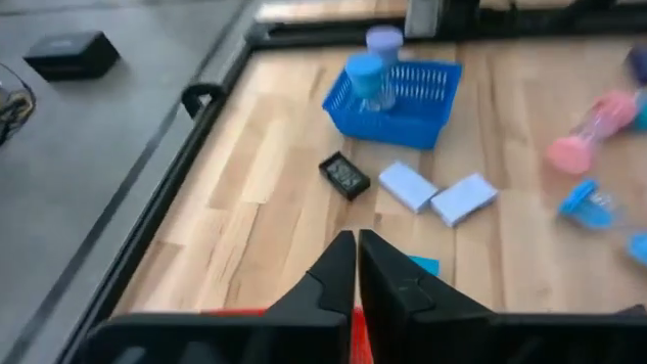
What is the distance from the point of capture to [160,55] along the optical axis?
7.977ft

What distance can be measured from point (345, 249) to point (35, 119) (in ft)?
9.806

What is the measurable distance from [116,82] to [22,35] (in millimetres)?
1687

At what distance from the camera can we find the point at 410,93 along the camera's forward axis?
1.505ft

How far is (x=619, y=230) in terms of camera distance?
1.030 feet

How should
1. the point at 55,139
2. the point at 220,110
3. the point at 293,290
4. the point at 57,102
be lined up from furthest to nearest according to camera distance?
the point at 57,102
the point at 55,139
the point at 220,110
the point at 293,290

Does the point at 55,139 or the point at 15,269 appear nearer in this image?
the point at 15,269

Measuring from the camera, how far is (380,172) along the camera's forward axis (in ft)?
1.343

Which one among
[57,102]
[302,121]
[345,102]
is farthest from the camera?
[57,102]

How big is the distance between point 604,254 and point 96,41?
3017 mm

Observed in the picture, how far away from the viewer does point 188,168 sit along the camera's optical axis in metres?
0.477

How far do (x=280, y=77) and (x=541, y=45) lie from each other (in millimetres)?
405

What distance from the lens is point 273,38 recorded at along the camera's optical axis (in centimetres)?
61.1

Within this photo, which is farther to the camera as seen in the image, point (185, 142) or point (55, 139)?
point (55, 139)

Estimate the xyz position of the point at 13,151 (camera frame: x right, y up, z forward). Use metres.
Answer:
(-1.965, 0.191, 2.101)

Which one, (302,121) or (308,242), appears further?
(302,121)

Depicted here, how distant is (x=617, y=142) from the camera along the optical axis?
37.0 centimetres

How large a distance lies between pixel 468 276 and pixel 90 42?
2921mm

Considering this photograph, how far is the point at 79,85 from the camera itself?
2418 millimetres

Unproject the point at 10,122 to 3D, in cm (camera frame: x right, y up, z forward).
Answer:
(-214.8, 41.1, 227.8)

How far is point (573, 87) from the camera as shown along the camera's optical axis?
0.428 metres

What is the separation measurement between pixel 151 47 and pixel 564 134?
284.4 centimetres

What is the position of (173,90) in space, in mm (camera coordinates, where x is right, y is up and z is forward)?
(-974, 593, 2150)
